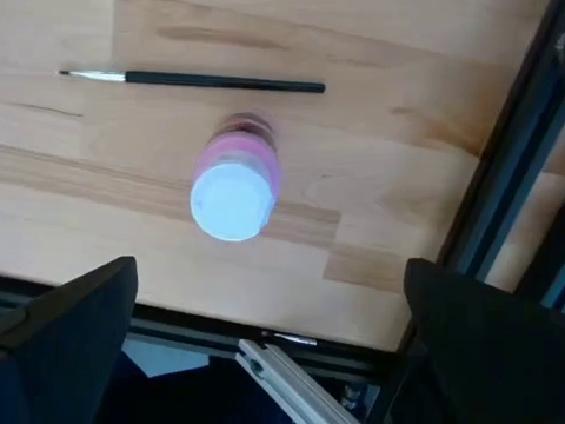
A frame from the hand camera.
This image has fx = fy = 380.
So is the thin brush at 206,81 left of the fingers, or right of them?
It's left for the thin brush at 206,81.
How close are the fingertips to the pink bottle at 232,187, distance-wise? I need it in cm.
That's about 3.0 centimetres.
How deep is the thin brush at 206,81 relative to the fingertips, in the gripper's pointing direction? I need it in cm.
11.6 centimetres more.
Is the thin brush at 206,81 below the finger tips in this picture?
No.
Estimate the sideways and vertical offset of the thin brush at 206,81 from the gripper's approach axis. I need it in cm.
Shift 2.8 centimetres left and 4.7 centimetres up.
